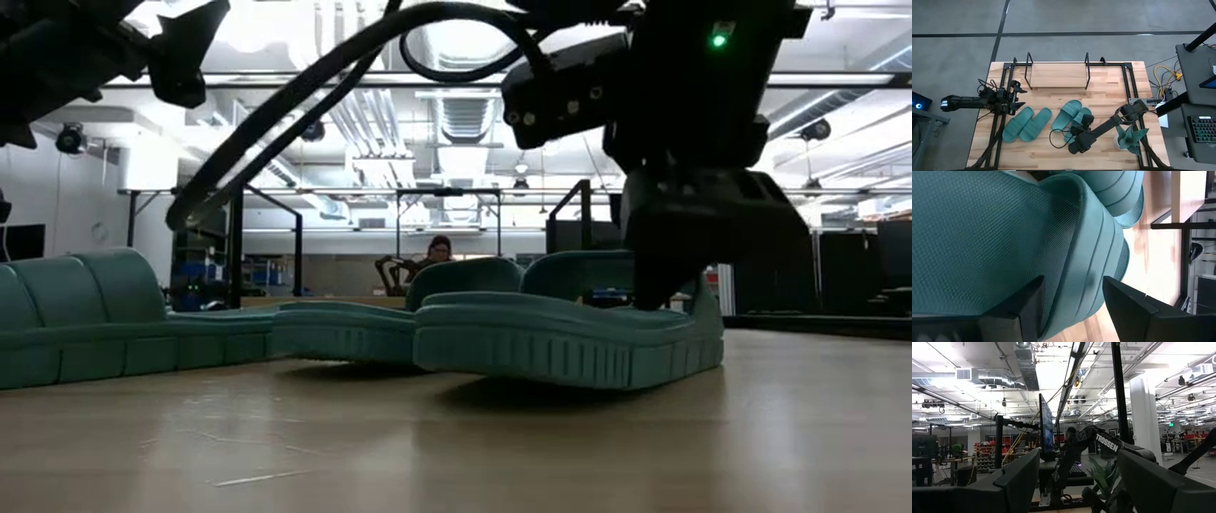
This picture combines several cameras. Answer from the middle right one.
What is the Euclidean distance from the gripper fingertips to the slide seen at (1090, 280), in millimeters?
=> 8 mm
